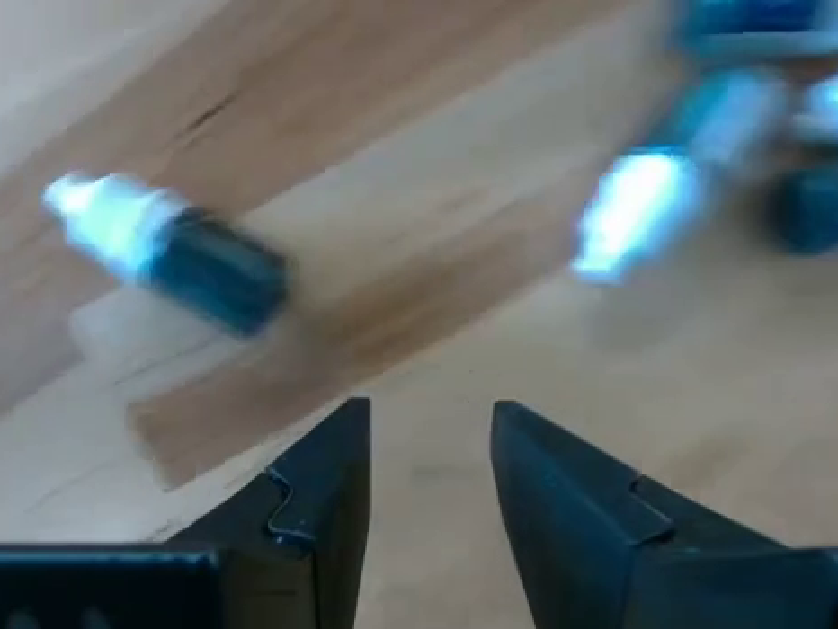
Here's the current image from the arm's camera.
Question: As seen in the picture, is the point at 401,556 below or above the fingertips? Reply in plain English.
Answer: In the picture, the point at 401,556 is below the fingertips.

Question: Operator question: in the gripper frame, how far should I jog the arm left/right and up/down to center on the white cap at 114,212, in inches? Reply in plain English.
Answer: The in-plane displacement from the gripper axis to the white cap at 114,212 amounts to 2.4 in to the left and 1.5 in up.

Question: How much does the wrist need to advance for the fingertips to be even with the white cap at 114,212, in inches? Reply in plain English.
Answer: Counting only the direction the gripper points, the white cap at 114,212 is ahead of the jaw tips by 0.5 in.

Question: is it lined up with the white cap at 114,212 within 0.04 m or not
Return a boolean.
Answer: False

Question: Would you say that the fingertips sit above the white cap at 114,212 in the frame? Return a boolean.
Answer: False.

